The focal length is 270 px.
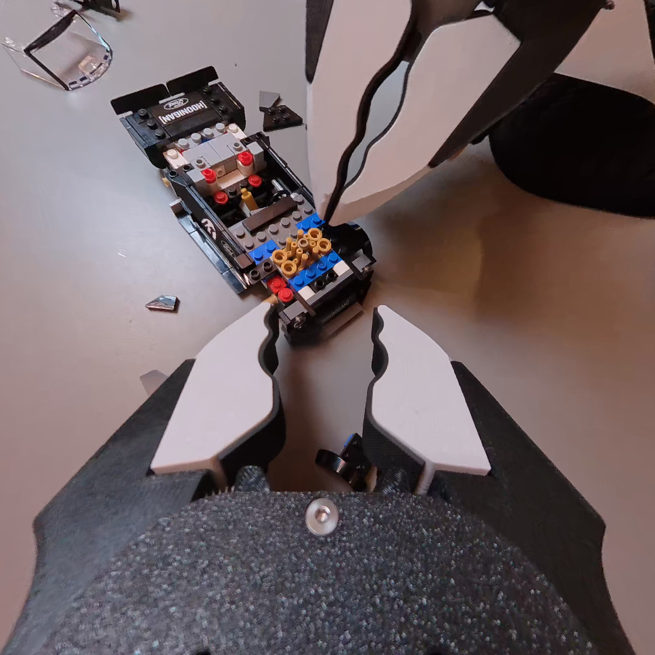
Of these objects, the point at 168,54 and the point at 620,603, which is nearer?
the point at 620,603

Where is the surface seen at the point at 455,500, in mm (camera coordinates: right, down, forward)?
(26, 35, 55)

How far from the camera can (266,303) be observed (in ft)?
0.401

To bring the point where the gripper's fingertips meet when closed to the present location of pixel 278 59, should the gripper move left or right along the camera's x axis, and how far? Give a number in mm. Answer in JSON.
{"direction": "left", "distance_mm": 38}

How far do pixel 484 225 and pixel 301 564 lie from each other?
23.7 centimetres

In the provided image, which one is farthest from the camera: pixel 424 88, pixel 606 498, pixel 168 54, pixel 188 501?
pixel 168 54

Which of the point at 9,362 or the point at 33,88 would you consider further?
the point at 33,88

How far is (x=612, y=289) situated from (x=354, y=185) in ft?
0.747

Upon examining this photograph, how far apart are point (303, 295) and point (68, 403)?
0.414 ft

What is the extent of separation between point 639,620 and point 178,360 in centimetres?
28.8

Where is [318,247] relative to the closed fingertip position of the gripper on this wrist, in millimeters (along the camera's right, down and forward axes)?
(-4, -34, 5)

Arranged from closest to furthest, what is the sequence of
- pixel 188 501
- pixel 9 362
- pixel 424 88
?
pixel 188 501, pixel 424 88, pixel 9 362

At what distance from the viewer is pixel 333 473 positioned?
0.145m

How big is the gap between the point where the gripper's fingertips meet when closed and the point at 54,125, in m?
0.209

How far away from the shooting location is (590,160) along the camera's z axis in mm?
219

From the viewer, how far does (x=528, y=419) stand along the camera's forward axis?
172mm

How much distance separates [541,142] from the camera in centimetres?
21.7

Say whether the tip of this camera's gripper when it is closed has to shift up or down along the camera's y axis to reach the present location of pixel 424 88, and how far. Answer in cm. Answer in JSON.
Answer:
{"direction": "up", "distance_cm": 7.9}

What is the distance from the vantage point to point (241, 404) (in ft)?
0.246

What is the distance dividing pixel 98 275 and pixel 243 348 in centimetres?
11.9

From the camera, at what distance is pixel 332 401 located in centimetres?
15.6

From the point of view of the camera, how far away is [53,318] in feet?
0.470

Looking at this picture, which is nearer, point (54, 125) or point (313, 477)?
point (313, 477)

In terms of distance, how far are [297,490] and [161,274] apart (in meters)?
0.141

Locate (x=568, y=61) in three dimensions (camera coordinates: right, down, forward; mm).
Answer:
(253, -279, 288)

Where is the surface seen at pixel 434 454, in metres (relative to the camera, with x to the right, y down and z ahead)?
(0.025, 0.029, 0.064)

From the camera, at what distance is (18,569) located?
115 mm
